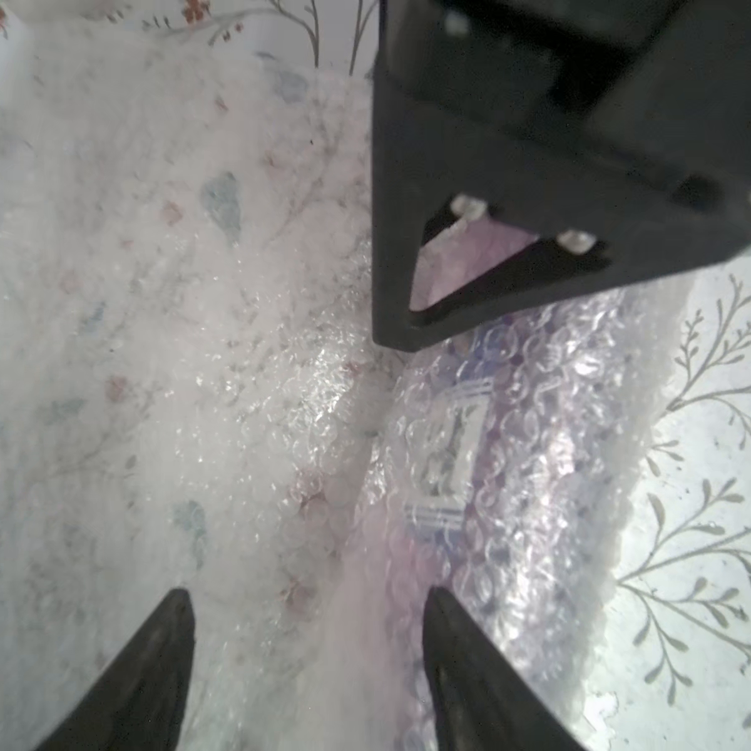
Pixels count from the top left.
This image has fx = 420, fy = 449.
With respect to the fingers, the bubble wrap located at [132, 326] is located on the left.
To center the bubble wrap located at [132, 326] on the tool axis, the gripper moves 79 millimeters to the left and 22 millimeters up.
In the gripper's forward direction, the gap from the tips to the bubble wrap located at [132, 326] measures 108 millimeters.
